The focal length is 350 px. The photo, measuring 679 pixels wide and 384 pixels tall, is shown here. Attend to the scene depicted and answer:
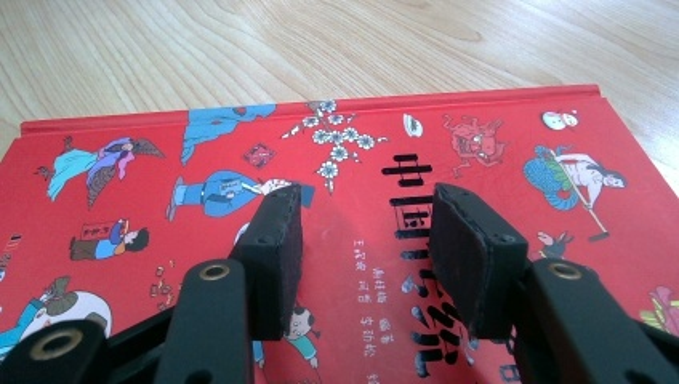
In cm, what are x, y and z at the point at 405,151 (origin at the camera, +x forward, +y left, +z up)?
(13.2, -2.5, 1.5)

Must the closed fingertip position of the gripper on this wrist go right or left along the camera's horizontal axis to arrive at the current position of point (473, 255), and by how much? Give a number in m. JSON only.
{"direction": "right", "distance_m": 0.019}

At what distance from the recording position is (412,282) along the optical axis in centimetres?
10.4

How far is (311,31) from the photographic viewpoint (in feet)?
0.640

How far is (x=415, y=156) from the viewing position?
5.12 inches

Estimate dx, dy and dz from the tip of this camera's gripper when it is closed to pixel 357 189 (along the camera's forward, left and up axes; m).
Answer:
(0.010, 0.002, 0.007)

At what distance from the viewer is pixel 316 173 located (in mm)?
127

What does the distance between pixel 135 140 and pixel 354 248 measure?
0.323 ft

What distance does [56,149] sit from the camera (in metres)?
0.136

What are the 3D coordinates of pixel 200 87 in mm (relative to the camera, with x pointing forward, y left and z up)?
(171, 68, 52)

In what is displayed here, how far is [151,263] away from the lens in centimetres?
10.9

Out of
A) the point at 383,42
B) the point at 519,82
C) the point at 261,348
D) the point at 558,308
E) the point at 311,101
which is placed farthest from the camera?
the point at 383,42

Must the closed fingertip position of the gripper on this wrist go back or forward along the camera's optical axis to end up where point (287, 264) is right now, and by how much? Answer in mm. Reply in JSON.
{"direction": "back", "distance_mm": 41}

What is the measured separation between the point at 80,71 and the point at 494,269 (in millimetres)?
214

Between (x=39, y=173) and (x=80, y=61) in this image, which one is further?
(x=80, y=61)

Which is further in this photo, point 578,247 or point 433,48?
point 433,48

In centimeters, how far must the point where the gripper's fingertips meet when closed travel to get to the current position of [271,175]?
3.9

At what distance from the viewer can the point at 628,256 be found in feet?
0.352

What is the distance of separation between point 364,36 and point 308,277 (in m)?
0.143

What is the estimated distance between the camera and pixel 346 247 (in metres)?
0.111

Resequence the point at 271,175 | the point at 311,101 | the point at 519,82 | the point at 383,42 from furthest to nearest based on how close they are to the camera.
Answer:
1. the point at 383,42
2. the point at 519,82
3. the point at 311,101
4. the point at 271,175

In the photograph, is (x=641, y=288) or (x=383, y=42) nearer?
(x=641, y=288)

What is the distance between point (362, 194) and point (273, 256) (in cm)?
6.1

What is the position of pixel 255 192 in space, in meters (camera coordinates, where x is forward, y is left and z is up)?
(0.123, 0.029, 0.000)

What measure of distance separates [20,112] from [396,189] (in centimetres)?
18.0

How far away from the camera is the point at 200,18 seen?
0.205m

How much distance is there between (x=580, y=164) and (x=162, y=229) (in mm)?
150
